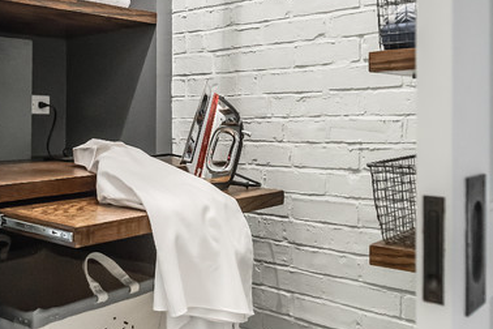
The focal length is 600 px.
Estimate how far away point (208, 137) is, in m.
1.70
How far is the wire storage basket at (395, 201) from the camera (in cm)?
138.8
